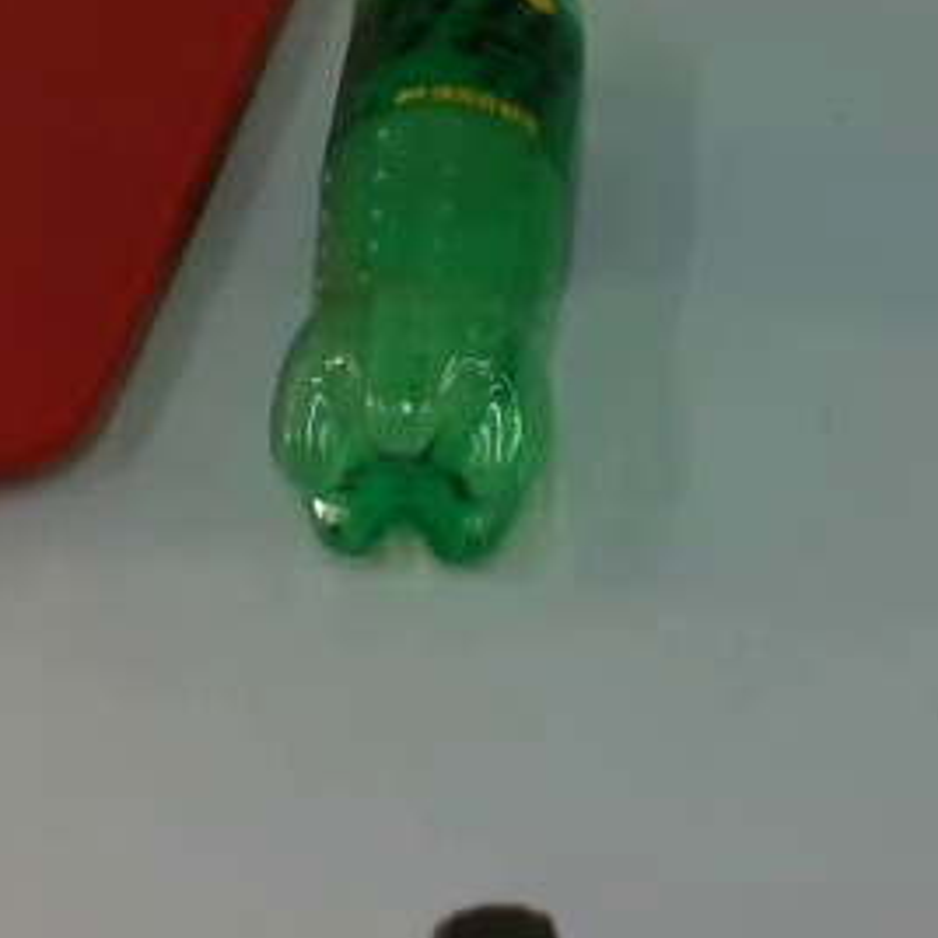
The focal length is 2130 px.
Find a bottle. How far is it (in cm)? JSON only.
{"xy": [414, 386], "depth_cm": 46.2}
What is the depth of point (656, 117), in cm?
58.9
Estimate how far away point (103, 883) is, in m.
0.437
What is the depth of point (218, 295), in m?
0.546
